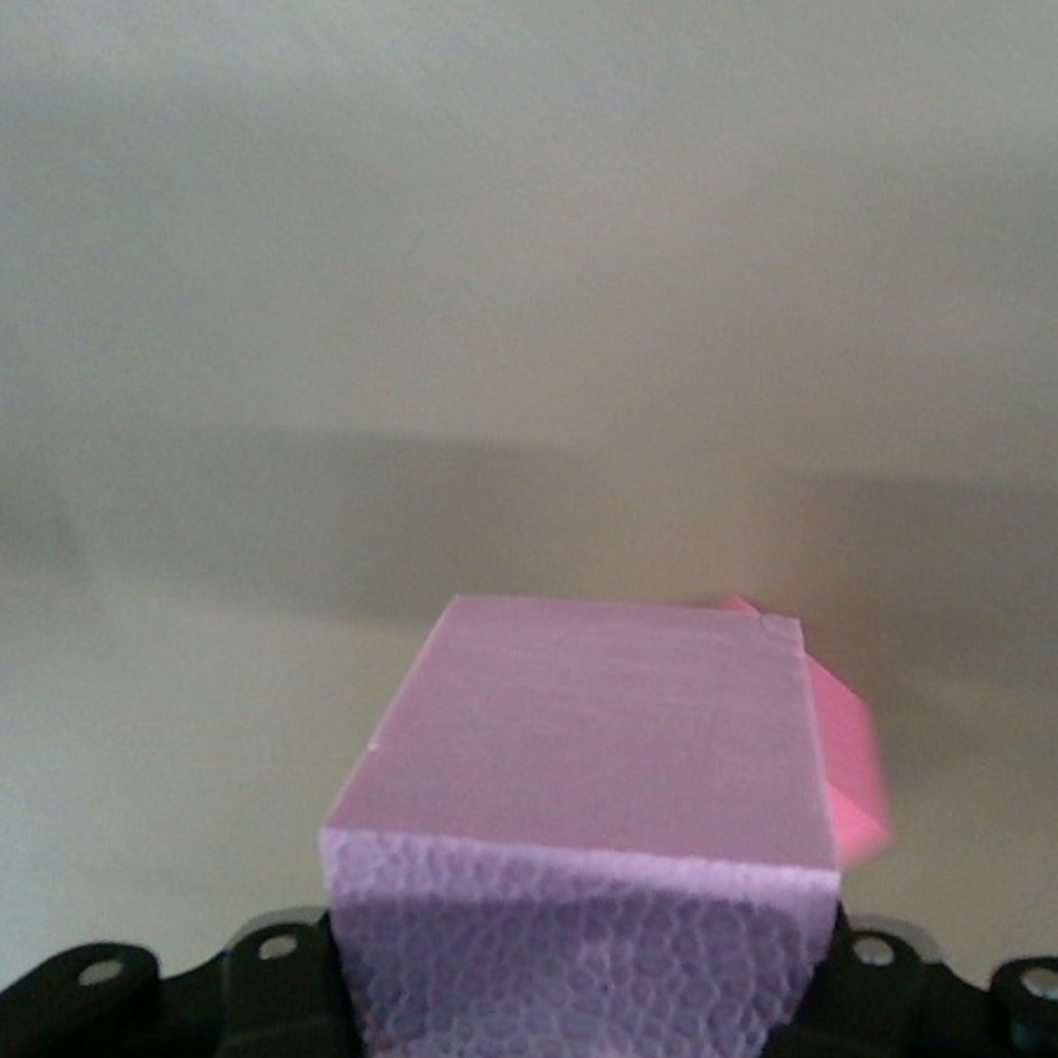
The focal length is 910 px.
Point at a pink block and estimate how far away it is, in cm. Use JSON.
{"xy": [575, 838], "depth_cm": 10.1}
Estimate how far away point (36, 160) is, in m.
0.247
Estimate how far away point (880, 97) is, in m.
0.221
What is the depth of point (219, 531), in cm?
29.6
